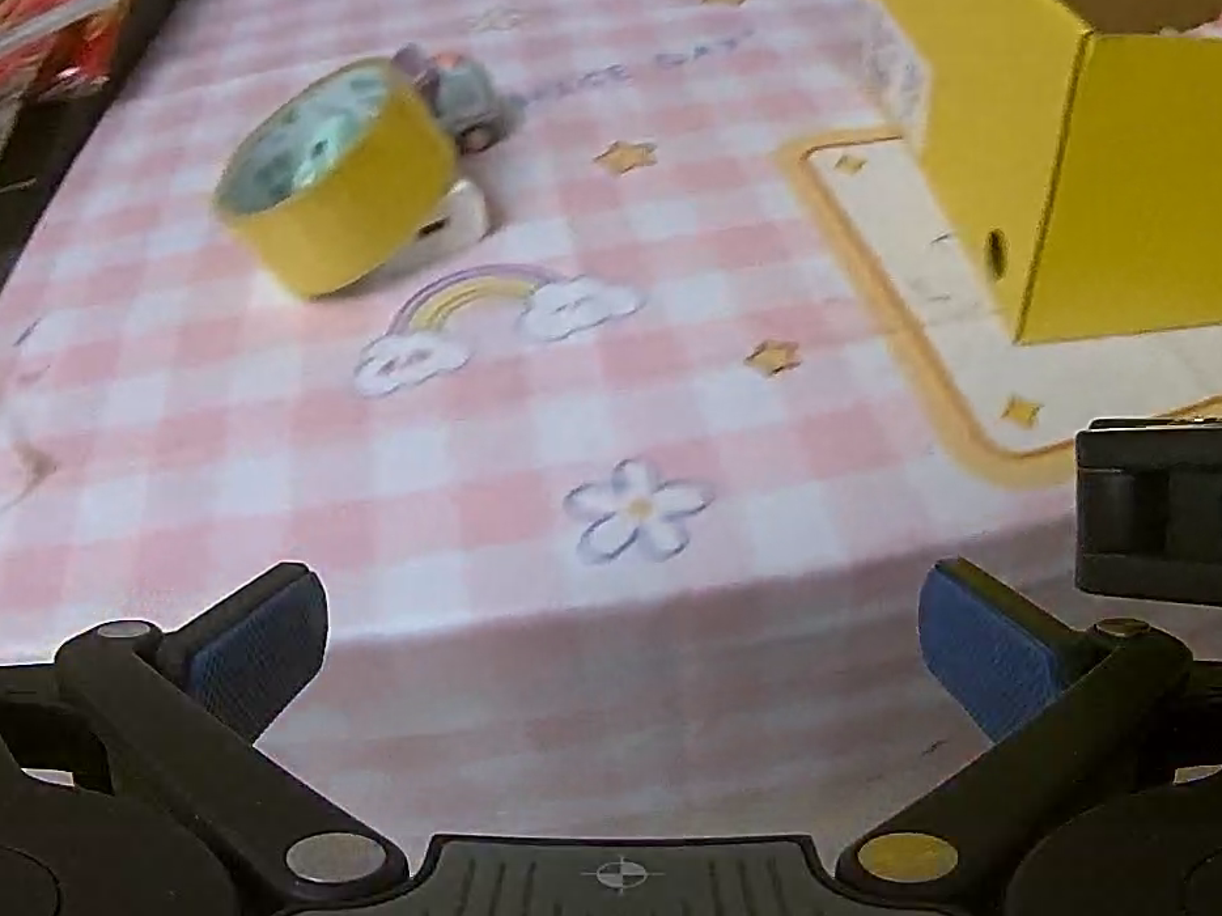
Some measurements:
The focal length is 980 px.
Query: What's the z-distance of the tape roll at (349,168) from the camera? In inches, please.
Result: Estimated at 12.9 in.
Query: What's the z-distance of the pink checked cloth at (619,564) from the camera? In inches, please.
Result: Estimated at 10.5 in.
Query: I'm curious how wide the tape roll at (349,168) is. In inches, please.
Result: That'd be about 3.3 in.
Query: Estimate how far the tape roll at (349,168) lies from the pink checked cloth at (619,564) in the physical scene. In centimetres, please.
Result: About 16.6 cm, straight-line.
